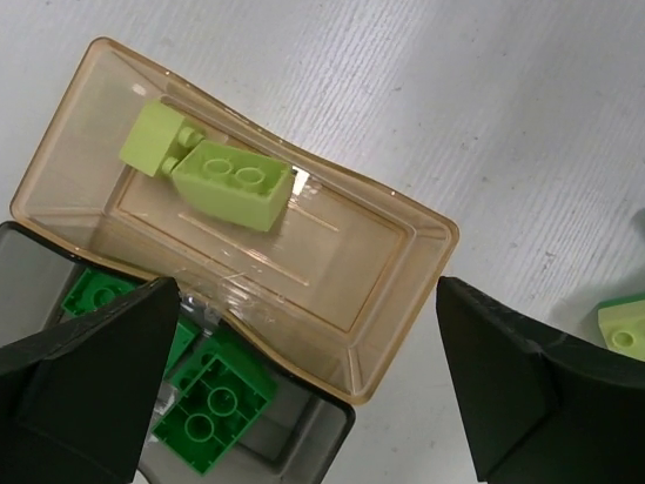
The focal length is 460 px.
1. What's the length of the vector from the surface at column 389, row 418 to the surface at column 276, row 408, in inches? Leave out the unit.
2.4
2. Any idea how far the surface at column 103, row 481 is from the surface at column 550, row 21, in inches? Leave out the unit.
10.4
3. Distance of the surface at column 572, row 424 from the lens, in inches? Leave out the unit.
2.7
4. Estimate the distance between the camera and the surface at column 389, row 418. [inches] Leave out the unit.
9.5
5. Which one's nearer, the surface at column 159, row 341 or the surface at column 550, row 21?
surface at column 159, row 341
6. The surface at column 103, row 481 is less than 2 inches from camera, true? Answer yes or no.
No
